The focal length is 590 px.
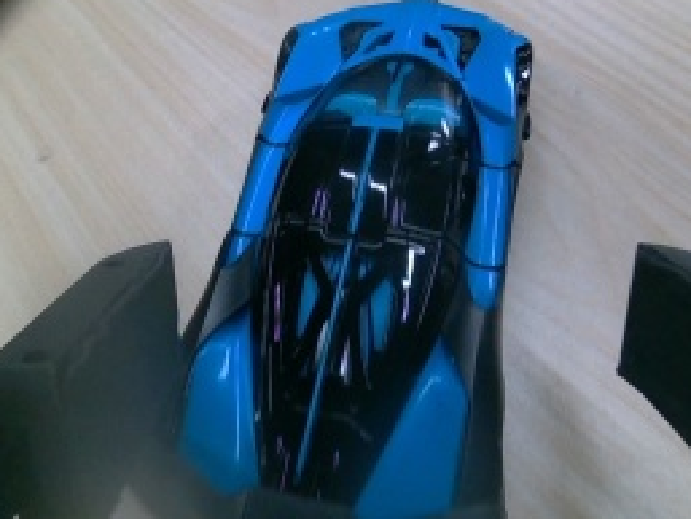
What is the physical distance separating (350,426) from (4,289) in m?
0.115

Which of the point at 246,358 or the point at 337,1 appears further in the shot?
the point at 337,1

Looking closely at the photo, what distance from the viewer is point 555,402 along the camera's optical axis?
13.2cm

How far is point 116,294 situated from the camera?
0.255ft

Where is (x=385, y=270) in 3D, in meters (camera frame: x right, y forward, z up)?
(0.008, 0.116, -0.002)

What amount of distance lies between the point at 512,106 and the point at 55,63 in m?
0.159

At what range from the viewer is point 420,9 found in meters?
0.151

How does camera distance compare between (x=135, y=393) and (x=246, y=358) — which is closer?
(x=135, y=393)

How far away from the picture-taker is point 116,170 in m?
0.177

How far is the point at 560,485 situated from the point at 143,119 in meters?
0.155

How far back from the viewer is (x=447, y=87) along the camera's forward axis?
134 mm

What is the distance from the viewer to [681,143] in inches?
6.09

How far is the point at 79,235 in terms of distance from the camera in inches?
6.65

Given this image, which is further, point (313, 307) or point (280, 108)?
point (280, 108)

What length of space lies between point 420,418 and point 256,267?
0.147 ft

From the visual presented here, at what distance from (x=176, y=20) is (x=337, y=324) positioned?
144 mm

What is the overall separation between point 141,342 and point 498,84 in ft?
0.326

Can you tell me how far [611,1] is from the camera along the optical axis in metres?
0.179

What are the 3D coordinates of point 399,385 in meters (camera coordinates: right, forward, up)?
(0.010, 0.109, -0.023)

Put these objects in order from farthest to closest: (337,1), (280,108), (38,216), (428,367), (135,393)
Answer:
(337,1) → (38,216) → (280,108) → (428,367) → (135,393)

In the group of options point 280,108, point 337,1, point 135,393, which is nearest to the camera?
point 135,393

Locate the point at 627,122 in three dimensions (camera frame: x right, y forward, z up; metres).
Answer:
(0.078, 0.160, 0.038)

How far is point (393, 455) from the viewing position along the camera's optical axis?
0.105 meters
